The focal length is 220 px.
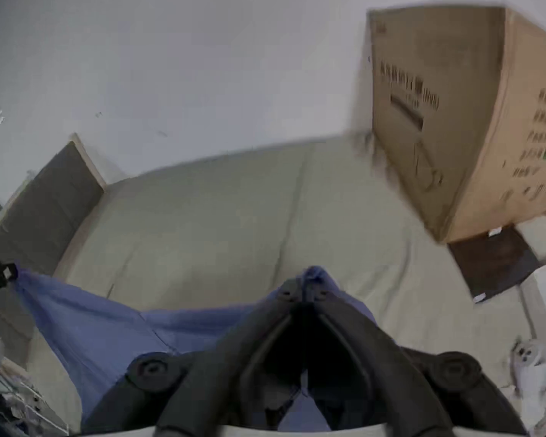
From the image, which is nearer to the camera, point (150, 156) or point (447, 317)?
point (447, 317)

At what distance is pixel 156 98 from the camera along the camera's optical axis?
749 millimetres

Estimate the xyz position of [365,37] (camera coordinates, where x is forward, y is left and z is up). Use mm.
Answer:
(535, -311, 640)

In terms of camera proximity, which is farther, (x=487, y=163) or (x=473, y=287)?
(x=473, y=287)

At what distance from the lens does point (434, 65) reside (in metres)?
0.270

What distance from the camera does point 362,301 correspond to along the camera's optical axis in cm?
38.8

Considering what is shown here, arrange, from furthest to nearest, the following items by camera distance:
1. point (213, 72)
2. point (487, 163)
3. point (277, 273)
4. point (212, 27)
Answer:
point (213, 72) → point (212, 27) → point (277, 273) → point (487, 163)

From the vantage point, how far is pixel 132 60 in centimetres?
61.5

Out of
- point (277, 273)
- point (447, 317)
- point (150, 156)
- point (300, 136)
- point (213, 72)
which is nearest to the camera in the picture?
point (447, 317)

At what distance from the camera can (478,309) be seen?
0.929 feet

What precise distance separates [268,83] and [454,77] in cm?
64.2

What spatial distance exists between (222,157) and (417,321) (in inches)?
35.25

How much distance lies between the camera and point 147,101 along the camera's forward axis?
2.492 ft

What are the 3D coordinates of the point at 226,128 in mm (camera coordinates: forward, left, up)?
(855, 205, 373)

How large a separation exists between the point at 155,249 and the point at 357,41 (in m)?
0.978

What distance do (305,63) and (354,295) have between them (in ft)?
2.476

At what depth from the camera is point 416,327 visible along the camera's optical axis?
318 mm

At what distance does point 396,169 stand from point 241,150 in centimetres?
64.2

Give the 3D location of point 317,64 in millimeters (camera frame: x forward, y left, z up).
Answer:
(637, -146, 555)

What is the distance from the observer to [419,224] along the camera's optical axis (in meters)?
0.464

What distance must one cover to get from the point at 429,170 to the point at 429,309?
1.020 feet

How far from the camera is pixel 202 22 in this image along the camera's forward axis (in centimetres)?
52.9
